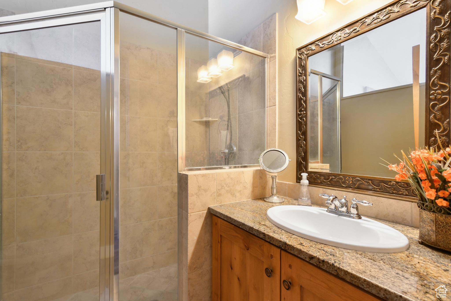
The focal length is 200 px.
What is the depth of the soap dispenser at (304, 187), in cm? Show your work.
Opposite edges: (307, 173), (304, 205)
Physical span ≈ 18.7 cm
Span in pixels = √((307 − 304)² + (205 − 173)²) = 32 px
Distance from the camera = focal length × physical span / span in pixels = 200 × 18.7 / 32 = 116.9 cm
